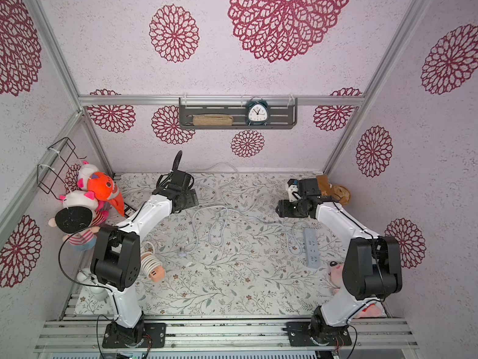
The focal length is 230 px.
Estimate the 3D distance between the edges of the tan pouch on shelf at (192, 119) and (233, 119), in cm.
16.4
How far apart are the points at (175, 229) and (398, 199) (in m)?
0.870
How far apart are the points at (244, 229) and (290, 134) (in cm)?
51.6
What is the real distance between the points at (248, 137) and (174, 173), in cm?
53.3
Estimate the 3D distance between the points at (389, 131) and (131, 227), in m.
0.977
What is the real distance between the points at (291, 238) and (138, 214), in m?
0.697
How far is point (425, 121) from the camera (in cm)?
71.6
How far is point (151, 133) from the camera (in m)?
1.090
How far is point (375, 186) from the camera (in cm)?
92.9
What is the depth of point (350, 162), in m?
1.082
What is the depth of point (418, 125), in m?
0.734
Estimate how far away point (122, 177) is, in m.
1.228
